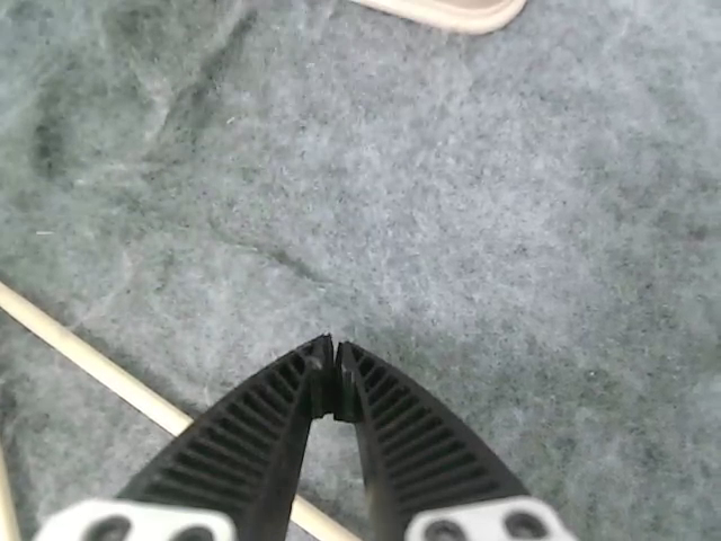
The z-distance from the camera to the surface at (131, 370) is 14.2 cm.
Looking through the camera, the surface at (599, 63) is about 15.8 cm away.
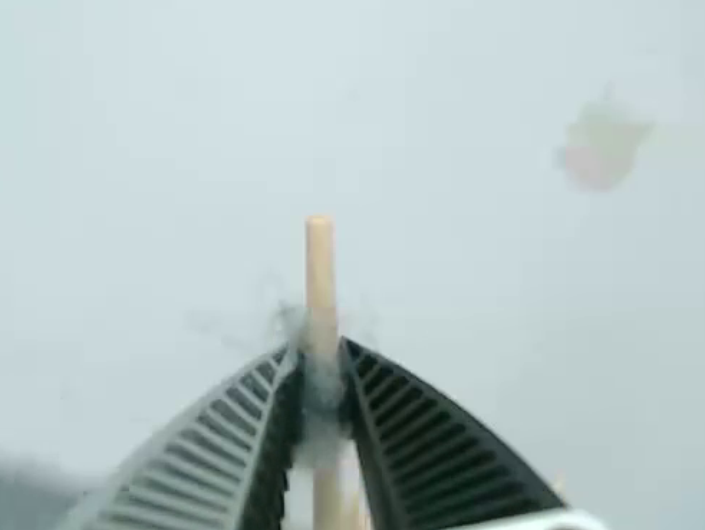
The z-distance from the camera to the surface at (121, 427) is 49.9 cm.
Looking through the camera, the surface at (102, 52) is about 40.0 cm away.
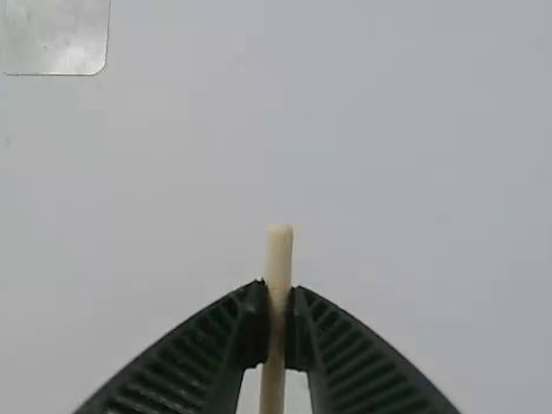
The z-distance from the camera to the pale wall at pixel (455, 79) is 28.1 cm.
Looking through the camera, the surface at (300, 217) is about 26.9 cm away.
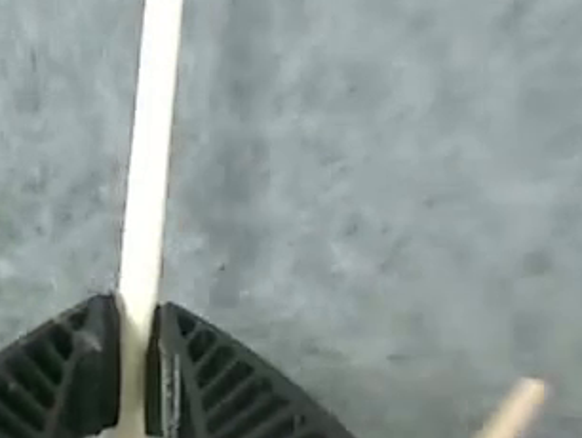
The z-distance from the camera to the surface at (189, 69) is 17.4 cm.
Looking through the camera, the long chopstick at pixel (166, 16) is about 13.6 cm away.
